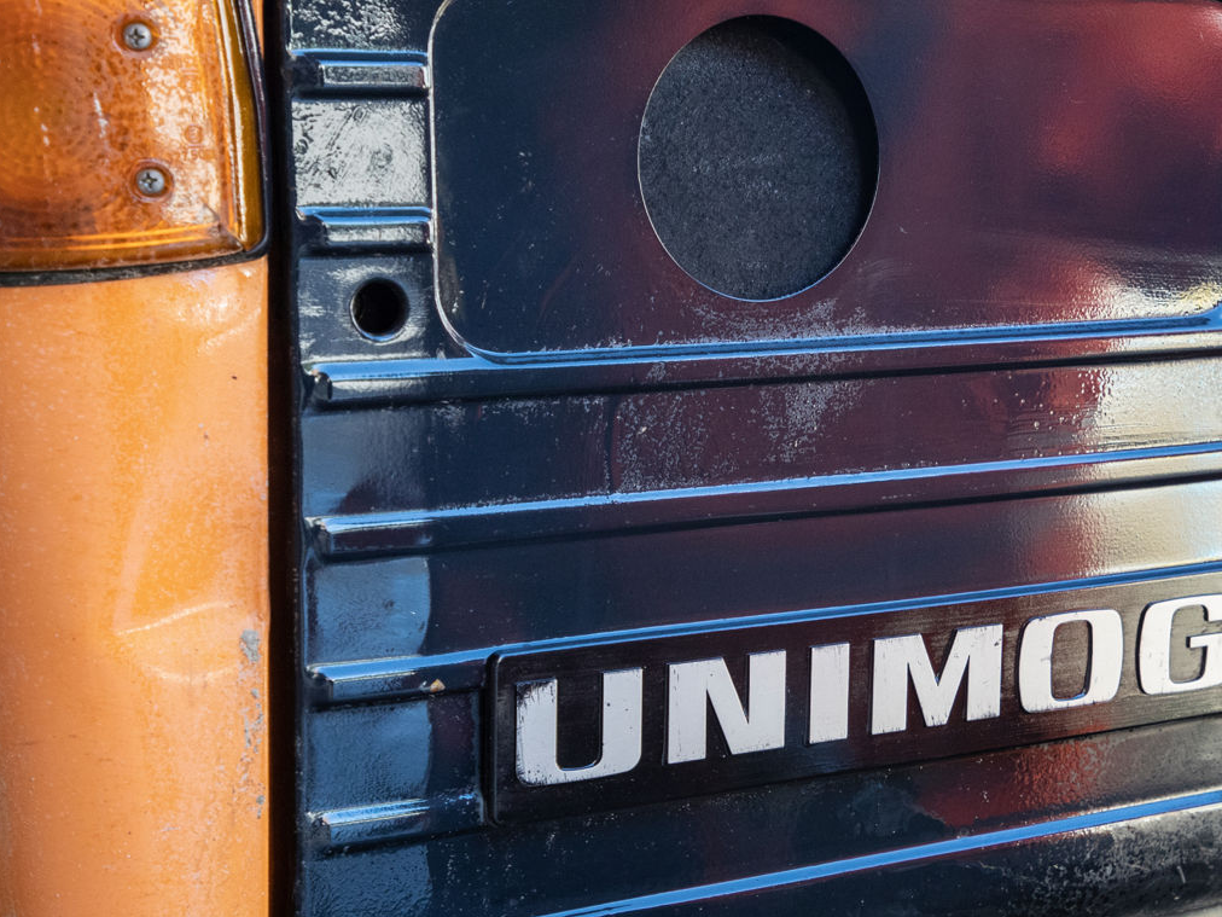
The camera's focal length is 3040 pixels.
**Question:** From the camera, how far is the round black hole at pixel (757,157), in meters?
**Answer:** ~1.017 m

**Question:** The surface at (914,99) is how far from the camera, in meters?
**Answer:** ~1.023 m

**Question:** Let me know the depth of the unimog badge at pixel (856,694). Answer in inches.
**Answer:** ~41.0 in

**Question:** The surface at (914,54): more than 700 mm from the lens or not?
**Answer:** yes

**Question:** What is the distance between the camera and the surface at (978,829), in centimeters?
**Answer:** ~109.0 cm

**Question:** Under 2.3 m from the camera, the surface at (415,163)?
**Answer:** yes

